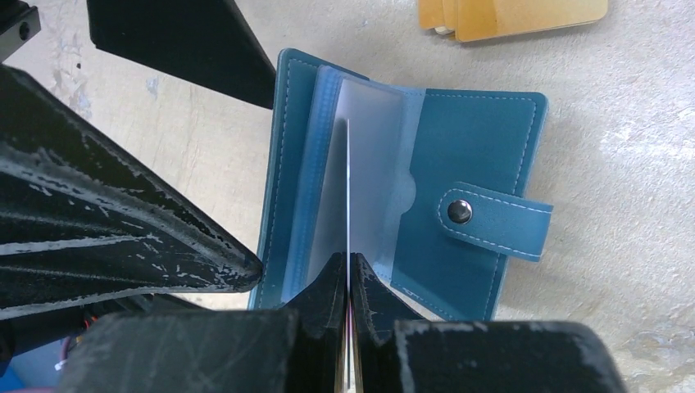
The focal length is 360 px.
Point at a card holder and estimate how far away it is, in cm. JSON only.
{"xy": [442, 143], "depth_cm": 16.0}
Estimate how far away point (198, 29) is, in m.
0.137
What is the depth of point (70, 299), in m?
0.083
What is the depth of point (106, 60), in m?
0.306
